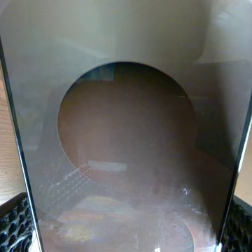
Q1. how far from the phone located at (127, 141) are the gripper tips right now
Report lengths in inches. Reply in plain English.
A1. The separation between the fingertips and the phone located at (127, 141) measures 1.3 in.

